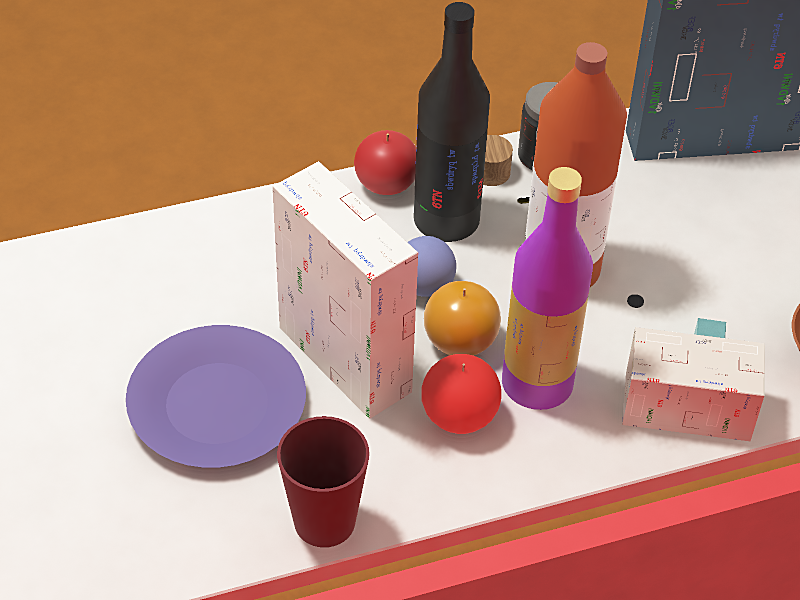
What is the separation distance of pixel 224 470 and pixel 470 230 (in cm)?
41.5

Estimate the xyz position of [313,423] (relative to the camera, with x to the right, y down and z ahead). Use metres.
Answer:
(-0.082, 0.117, 1.585)

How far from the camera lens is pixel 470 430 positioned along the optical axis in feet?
5.533

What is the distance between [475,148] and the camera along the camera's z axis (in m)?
1.792

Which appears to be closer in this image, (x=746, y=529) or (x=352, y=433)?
(x=746, y=529)

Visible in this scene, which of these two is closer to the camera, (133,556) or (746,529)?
(746,529)

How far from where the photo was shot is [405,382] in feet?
5.665

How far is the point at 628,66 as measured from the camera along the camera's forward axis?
131.48 inches

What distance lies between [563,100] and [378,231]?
234 mm

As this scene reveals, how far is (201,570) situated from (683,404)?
1.663ft

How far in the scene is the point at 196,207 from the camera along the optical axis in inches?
75.49

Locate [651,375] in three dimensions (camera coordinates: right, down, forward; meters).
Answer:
(0.251, 0.075, 1.672)

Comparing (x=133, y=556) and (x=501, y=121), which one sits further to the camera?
(x=501, y=121)

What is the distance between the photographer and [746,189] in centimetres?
195.6

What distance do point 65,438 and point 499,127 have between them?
167.3 cm

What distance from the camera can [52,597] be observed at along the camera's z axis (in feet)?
5.187

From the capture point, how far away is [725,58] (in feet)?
6.149
